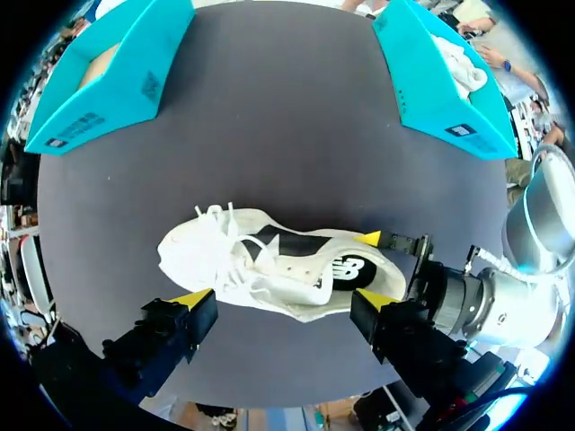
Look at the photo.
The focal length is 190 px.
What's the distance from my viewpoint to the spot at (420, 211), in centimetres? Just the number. 27.9
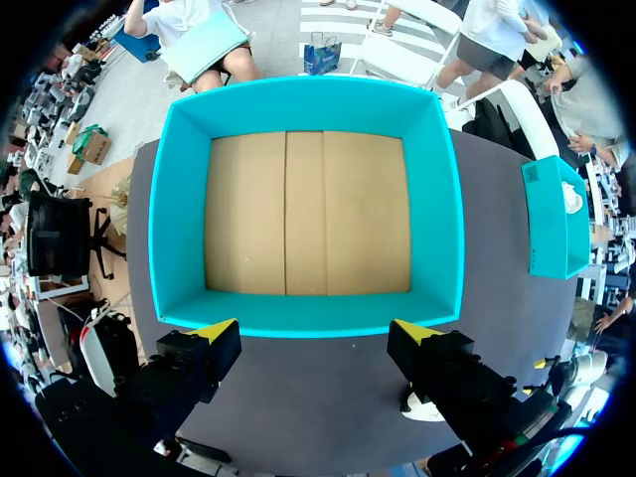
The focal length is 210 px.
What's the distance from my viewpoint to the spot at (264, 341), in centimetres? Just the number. 33.8
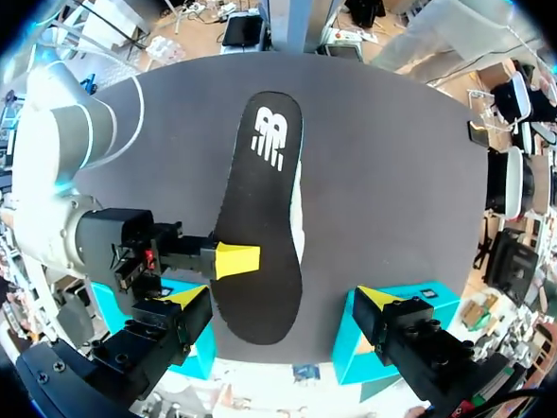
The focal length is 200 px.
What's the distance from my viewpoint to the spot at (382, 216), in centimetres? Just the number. 47.4
